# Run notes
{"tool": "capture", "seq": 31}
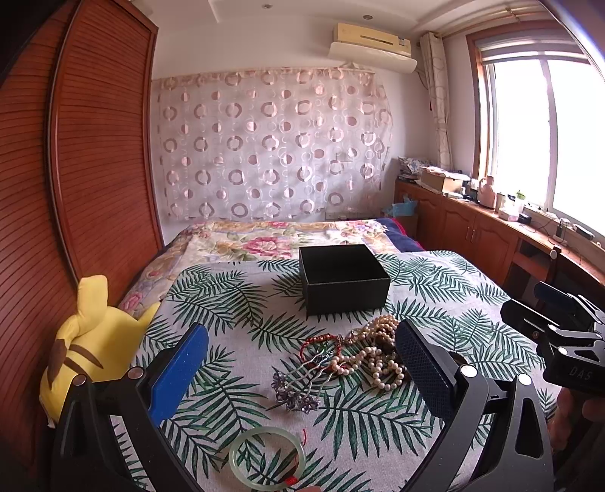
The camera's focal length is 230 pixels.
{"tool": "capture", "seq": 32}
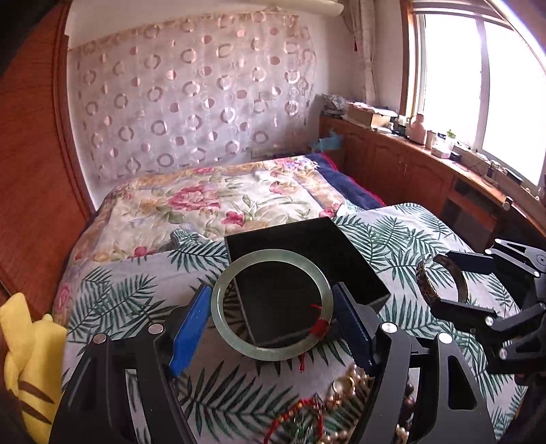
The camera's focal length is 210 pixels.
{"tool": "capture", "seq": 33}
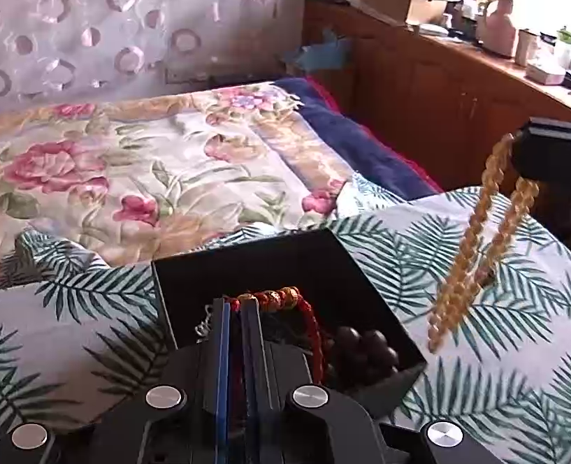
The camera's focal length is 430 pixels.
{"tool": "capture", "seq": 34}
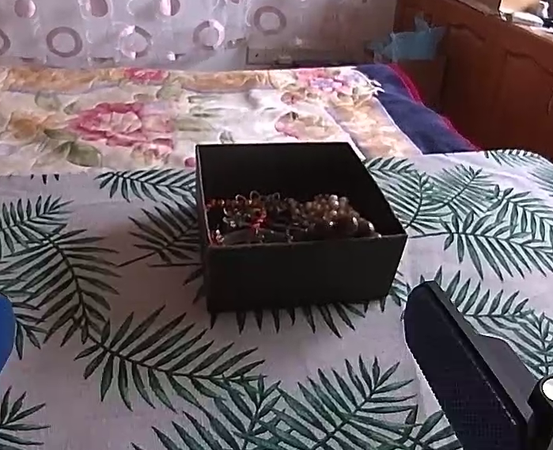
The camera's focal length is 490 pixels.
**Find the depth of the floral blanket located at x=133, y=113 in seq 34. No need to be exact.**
About 122 centimeters.

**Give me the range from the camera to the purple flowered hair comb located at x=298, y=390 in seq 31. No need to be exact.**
About 23 centimeters.

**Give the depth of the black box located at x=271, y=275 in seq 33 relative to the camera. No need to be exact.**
About 31 centimeters.

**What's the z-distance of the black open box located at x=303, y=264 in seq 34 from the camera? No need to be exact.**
About 30 centimeters.

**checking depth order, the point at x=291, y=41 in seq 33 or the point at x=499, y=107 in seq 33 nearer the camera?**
The point at x=499, y=107 in seq 33.

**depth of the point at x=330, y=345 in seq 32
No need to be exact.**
About 18 centimeters.

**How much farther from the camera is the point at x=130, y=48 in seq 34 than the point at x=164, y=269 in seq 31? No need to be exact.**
110 centimeters.

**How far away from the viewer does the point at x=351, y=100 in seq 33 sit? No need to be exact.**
About 197 centimeters.

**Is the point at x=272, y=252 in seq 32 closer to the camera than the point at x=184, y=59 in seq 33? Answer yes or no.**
Yes.

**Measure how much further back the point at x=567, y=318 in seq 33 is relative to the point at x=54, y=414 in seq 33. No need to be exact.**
About 12 centimeters.

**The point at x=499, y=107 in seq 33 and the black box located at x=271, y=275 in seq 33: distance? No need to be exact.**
About 134 centimeters.

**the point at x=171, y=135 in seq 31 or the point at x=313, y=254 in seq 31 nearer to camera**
The point at x=313, y=254 in seq 31.

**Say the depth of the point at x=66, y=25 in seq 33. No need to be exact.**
About 157 centimeters.

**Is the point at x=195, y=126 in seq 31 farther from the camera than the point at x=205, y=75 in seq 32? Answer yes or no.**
Yes.

